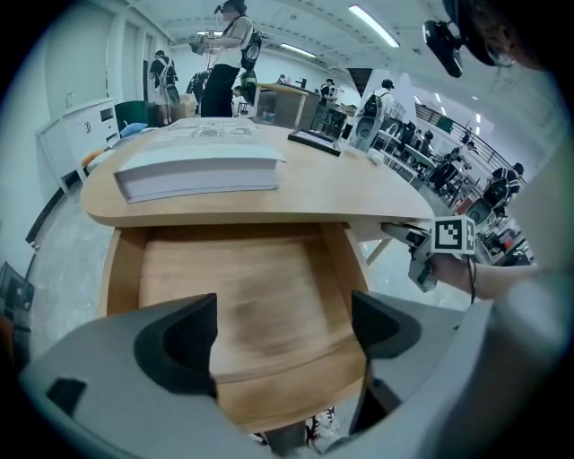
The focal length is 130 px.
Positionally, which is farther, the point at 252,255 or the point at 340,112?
the point at 340,112

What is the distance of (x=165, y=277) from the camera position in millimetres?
152

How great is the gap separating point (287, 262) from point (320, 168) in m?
0.177

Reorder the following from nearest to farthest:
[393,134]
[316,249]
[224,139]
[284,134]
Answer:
[224,139], [316,249], [284,134], [393,134]

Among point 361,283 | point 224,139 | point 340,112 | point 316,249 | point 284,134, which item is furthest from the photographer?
point 340,112

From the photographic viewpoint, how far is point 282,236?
24.4 centimetres

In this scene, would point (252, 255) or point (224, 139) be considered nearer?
point (224, 139)

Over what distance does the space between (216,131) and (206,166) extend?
0.102 m

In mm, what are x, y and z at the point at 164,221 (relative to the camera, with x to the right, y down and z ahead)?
(-111, -7, 100)

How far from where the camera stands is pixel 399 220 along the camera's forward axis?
0.212 meters

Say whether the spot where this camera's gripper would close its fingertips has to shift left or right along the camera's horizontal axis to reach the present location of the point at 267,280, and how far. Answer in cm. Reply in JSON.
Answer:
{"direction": "left", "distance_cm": 3.5}

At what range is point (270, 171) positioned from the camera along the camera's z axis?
0.135 meters

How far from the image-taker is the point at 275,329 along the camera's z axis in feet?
0.522

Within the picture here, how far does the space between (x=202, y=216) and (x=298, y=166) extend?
0.564 ft

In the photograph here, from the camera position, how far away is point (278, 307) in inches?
6.94

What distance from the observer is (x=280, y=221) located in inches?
5.48

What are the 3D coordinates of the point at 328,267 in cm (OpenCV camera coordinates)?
(7.7, 6.9, 23.1)

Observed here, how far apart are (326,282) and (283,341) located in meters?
0.113

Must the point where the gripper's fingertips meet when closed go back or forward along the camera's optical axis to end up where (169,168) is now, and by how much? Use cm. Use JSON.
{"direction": "back", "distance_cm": 1.8}

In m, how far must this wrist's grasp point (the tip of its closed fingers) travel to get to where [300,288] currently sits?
0.099

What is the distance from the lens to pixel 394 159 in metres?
1.251

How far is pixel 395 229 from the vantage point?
0.239m

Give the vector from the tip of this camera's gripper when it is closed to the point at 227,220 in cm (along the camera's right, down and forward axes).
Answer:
(-6.2, -6.1, 1.1)

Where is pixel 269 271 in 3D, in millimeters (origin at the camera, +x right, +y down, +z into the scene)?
(-25, 65, 203)

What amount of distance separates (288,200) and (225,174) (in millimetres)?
69

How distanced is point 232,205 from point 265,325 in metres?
0.159

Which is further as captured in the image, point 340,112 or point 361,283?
point 340,112
